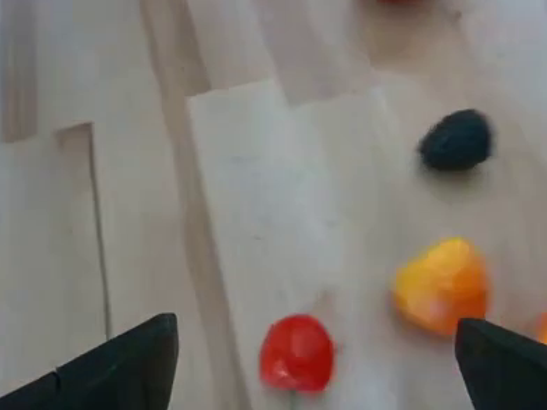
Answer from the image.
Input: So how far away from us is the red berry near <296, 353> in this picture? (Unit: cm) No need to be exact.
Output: 14 cm.
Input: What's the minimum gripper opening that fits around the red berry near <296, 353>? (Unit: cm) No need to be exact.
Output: 2 cm.
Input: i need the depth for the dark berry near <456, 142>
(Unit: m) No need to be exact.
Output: 0.17 m.
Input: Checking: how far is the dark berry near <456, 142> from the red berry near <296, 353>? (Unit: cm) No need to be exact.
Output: 10 cm.
